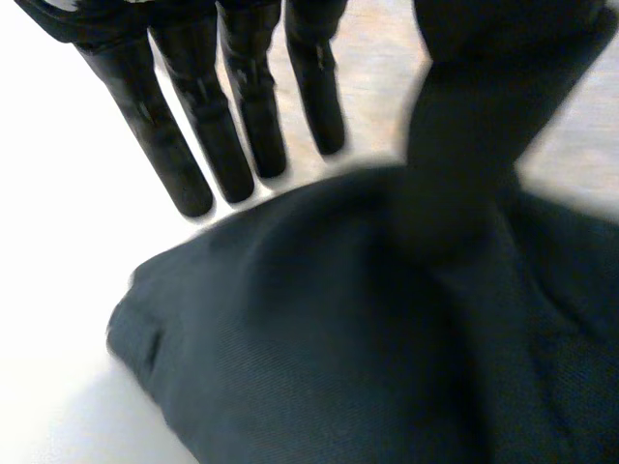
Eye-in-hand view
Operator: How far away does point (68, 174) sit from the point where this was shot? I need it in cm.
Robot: I'd estimate 41.5 centimetres.
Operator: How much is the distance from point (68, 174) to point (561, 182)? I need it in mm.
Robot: I'd say 546 millimetres.
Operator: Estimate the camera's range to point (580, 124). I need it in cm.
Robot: I'd estimate 40.7 centimetres.
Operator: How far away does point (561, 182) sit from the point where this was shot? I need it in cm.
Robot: I'd say 41.9 centimetres.
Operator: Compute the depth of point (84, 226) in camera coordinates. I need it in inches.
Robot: About 15.4 inches from the camera.
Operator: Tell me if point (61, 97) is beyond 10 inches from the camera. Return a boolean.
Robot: True
